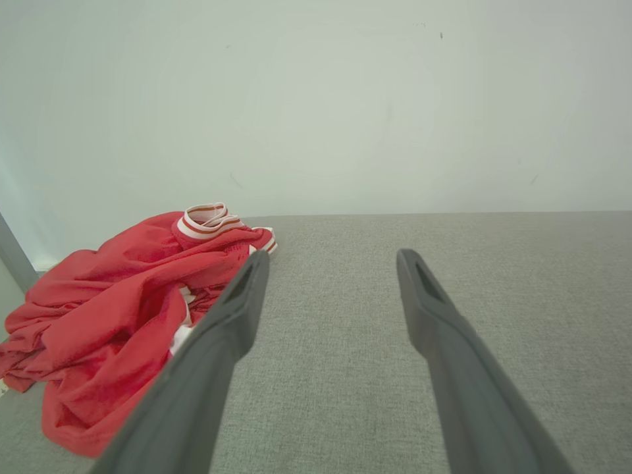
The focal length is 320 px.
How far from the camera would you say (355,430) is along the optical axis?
0.634ft

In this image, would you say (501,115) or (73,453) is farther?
(501,115)

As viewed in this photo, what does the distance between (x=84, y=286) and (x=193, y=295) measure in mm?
96

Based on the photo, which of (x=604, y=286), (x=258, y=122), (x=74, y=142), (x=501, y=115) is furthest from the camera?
(x=74, y=142)

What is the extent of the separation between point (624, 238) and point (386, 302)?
300mm

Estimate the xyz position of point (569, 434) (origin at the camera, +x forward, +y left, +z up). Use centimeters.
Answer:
(17.1, -15.2, -11.8)

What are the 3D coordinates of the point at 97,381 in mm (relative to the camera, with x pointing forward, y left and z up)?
(219, 153, -102)

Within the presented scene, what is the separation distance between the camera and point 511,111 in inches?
20.93

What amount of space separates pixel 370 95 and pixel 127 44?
46.2 centimetres

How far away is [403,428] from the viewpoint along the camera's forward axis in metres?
0.190

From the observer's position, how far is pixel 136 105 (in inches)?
25.34

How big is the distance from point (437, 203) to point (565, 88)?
276 millimetres

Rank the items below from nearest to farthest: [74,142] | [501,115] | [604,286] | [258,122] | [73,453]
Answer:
[73,453], [604,286], [501,115], [258,122], [74,142]

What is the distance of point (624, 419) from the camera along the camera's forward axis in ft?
0.565

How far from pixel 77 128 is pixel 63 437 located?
0.695 m

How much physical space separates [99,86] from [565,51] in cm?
84.1

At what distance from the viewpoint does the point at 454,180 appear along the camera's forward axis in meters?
0.596

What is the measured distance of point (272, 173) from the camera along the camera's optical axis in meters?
0.653

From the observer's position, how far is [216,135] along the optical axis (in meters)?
0.642

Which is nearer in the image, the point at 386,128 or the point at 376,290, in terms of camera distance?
the point at 376,290

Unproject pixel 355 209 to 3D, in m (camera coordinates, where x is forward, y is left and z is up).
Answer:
(0.653, -0.082, 0.057)

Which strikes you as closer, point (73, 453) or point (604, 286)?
point (73, 453)

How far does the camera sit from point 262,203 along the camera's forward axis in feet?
2.248
